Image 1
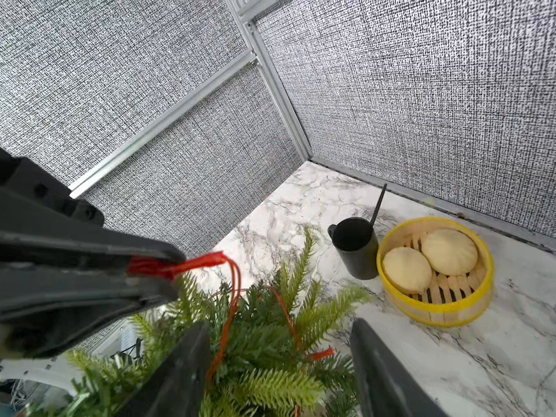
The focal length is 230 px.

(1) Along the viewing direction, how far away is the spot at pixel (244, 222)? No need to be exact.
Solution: ~33 inches
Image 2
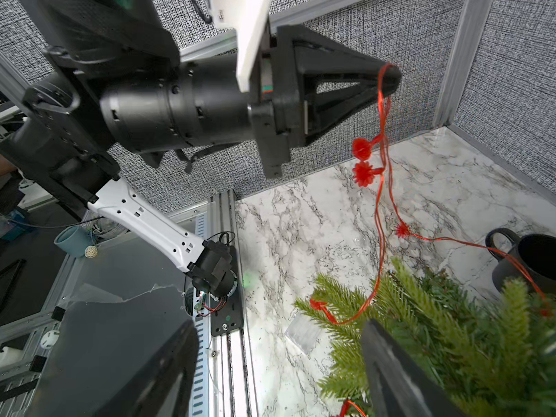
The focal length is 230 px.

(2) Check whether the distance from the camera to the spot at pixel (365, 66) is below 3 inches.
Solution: no
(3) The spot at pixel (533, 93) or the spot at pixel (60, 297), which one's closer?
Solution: the spot at pixel (533, 93)
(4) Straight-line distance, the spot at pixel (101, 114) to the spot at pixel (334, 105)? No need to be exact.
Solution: ~7 inches
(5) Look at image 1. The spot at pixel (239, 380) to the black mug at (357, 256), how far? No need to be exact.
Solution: ~13 inches
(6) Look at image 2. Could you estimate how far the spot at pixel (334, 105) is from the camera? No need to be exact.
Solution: ~7 inches
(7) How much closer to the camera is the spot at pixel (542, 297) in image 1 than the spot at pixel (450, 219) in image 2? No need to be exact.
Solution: 8 inches
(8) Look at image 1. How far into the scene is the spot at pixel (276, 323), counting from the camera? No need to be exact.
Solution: ~8 inches
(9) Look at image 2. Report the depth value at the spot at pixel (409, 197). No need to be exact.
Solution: ~24 inches
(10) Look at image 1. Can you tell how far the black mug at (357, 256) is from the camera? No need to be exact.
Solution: ~17 inches
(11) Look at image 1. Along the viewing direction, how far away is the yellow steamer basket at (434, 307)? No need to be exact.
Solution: ~14 inches
